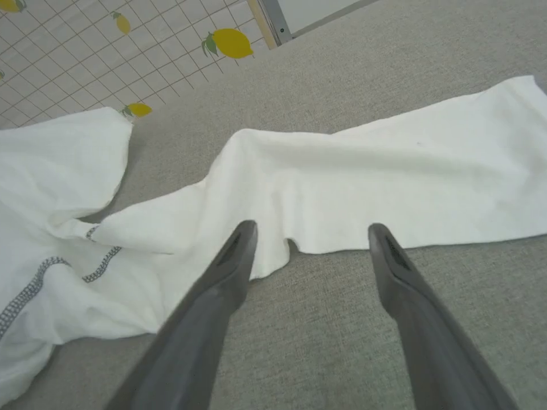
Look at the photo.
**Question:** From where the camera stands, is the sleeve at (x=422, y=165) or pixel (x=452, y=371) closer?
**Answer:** pixel (x=452, y=371)

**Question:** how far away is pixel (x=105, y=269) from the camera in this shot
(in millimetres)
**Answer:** 208

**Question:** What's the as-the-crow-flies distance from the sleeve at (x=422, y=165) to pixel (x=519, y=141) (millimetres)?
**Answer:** 55

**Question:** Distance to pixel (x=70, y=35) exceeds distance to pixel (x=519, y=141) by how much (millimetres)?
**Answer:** 540

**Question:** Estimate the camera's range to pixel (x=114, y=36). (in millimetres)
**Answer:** 698

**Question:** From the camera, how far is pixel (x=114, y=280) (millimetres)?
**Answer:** 201

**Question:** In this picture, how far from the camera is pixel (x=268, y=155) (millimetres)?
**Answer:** 191

